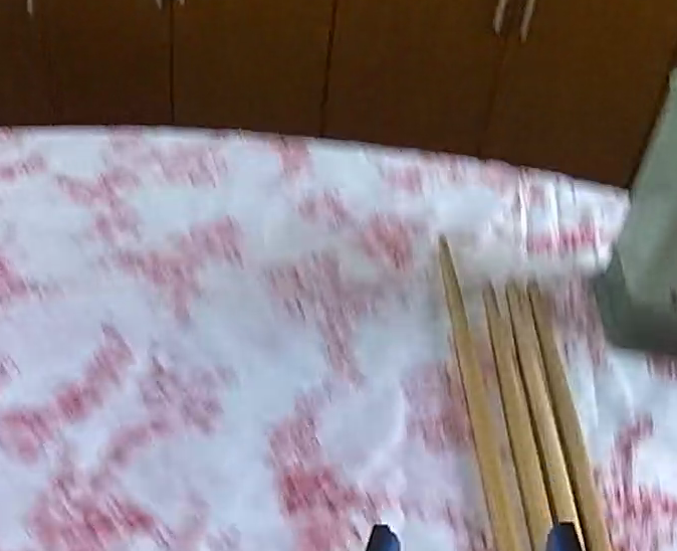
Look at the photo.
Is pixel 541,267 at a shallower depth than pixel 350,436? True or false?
False.

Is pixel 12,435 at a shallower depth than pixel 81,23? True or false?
True.

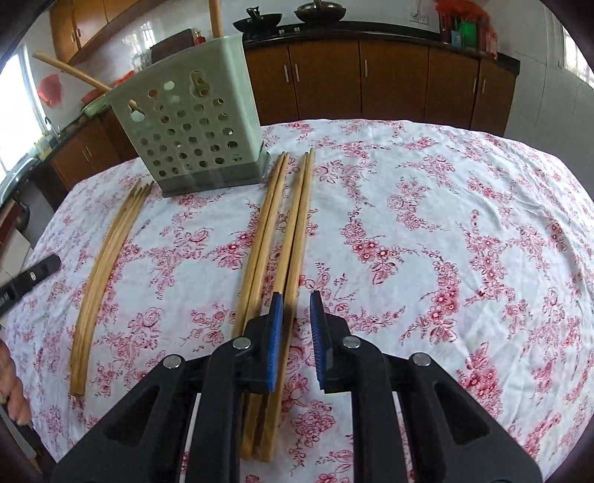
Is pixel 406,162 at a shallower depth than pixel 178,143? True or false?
False.

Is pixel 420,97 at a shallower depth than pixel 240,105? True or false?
False.

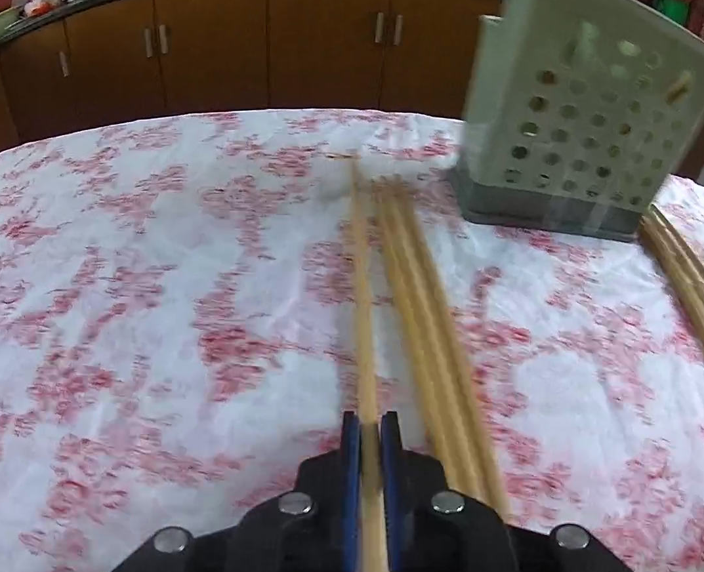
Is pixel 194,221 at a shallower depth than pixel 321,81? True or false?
True.

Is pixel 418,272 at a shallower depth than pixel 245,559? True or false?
False.

